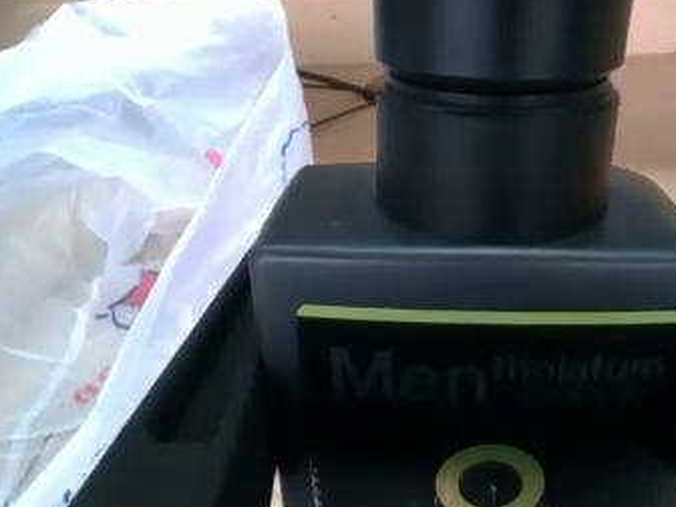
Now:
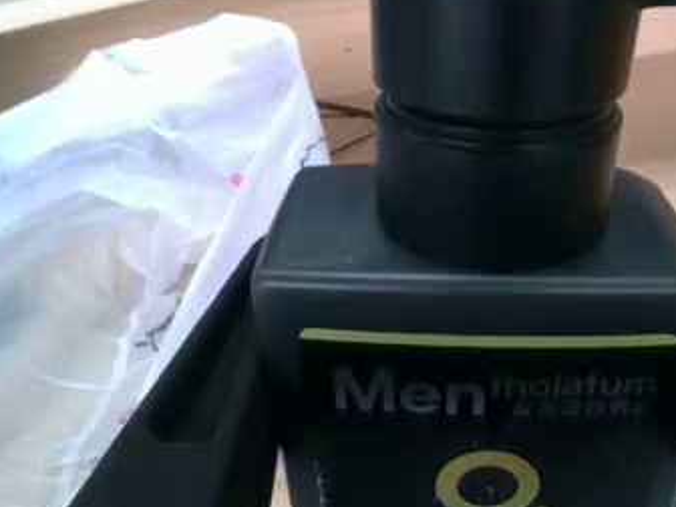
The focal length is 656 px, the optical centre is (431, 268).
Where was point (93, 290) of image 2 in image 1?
[51, 256]
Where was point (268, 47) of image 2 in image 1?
[254, 19]
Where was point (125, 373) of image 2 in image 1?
[83, 345]
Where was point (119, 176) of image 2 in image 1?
[85, 140]
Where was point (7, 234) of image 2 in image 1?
out of view
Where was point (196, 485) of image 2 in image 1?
on the gripper
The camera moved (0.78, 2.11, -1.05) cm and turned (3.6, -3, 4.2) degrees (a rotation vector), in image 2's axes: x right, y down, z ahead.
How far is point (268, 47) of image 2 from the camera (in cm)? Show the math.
Match in image 1: (254, 19)
Lens distortion: small
Corrected for the turn = (254, 19) rotated by (-3.6, 3, -4.2) degrees = (278, 80)
Parallax in y = 80 - 47 = 33 px
Pixels from centre = 80 - 268 = -188 px
Depth = (focal length · move down - pixels from centre · move ahead) / parallax = (656 · 2.11 - (-188) · (-1.05)) / 33 = (1384.16 - 197.4) / 33 = 1186.76 / 33 = 36.0 cm
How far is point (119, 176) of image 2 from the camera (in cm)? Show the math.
Match in image 1: (85, 140)
Lens distortion: small
Corrected for the turn = (85, 140) rotated by (-3.6, 3, -4.2) degrees = (124, 208)
Parallax in y = 208 - 176 = 32 px
Pixels from centre = 208 - 268 = -60 px
Depth = (focal length · move down - pixels from centre · move ahead) / parallax = (656 · 2.11 - (-60) · (-1.05)) / 32 = (1384.16 - 63) / 32 = 1321.16 / 32 = 41.3 cm
